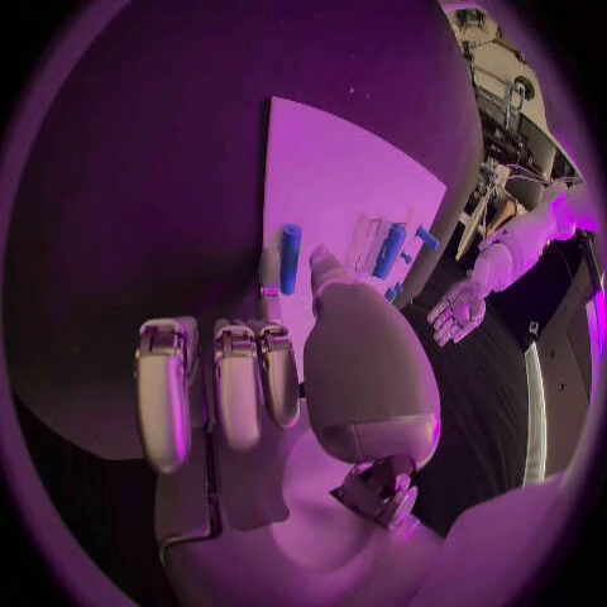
The real-world distance between the surface at x=243, y=275 and the blue peg at x=291, y=259 is approximately 41 mm.
The camera sees the blue peg at x=291, y=259 at a depth of 134 mm.
From where the picture was taken, the surface at x=234, y=171 is about 88 mm away.
The scene depth at the surface at x=338, y=251 is 182 mm.
